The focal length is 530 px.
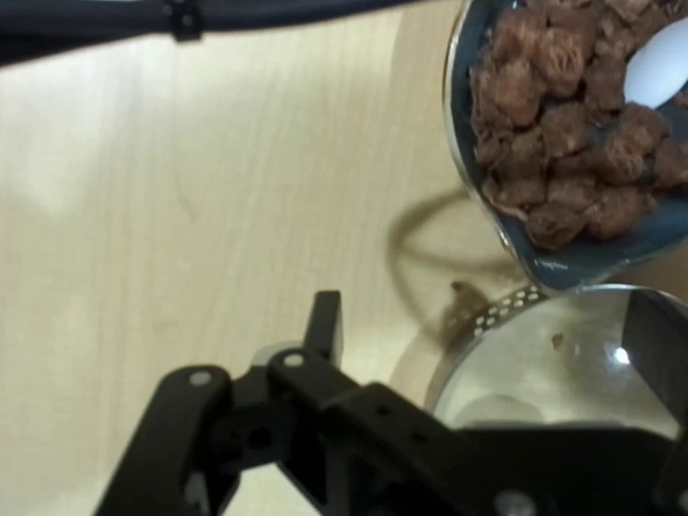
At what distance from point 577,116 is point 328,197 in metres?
0.141

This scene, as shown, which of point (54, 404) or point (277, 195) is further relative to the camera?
point (54, 404)

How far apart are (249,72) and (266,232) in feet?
0.283

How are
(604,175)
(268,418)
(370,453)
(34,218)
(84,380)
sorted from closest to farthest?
(370,453) → (268,418) → (604,175) → (34,218) → (84,380)

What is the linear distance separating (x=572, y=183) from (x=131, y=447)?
25.2 cm

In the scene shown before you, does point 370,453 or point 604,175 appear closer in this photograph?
point 370,453

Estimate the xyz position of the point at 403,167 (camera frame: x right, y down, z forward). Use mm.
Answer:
(34, -51, 295)

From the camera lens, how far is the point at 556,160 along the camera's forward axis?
27.6 cm

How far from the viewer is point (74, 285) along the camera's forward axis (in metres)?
0.311

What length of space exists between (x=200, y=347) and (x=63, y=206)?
4.21 inches

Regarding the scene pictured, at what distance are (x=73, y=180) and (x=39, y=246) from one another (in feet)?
0.142

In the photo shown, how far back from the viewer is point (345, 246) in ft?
1.007

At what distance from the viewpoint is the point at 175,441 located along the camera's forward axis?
92 mm

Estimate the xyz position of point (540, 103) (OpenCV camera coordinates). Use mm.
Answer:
(103, -81, 267)

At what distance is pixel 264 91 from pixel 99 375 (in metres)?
0.194

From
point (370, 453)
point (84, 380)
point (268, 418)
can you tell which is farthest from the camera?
point (84, 380)

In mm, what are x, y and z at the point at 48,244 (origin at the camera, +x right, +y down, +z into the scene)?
(-161, -8, 304)

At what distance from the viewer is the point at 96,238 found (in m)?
0.303

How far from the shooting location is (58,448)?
1.111ft

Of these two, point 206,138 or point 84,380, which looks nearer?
point 206,138

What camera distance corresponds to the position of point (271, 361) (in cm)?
11.6

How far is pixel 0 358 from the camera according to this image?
32.2cm

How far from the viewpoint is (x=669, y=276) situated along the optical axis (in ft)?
1.045
